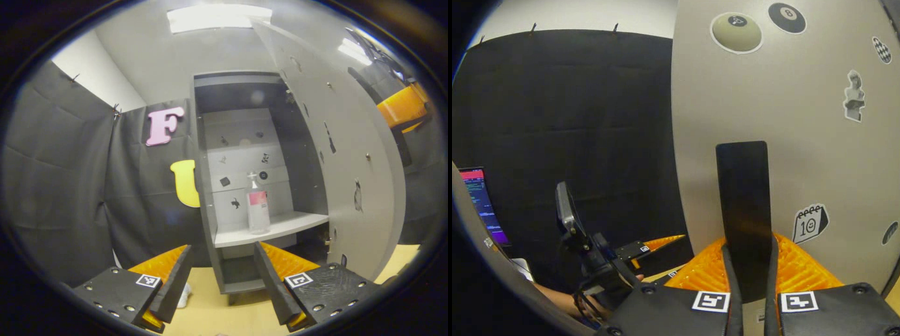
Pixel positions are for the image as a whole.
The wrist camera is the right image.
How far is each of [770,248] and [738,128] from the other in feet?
0.326

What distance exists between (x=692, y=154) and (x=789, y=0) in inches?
8.38

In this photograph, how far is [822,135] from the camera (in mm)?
149

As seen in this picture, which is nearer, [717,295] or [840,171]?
[717,295]

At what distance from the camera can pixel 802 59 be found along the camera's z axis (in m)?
0.139

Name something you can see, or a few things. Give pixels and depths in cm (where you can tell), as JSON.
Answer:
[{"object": "lit screen", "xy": [483, 204]}, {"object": "stickered door", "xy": [805, 124], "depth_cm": 14.7}]

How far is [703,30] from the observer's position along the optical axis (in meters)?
0.128

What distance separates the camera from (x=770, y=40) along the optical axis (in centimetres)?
13.6

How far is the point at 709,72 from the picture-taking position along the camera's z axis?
133 mm

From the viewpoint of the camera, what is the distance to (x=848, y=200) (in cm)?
16.1

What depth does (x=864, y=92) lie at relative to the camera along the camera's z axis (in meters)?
0.146

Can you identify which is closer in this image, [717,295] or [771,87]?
[717,295]

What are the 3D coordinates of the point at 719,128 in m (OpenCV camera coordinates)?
(0.030, -0.031, 0.141)

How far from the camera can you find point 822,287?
68 millimetres

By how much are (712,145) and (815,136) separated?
9.6 cm

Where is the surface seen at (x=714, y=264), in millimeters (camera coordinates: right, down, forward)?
(17, 66, 113)

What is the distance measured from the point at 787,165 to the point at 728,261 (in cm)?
9.8
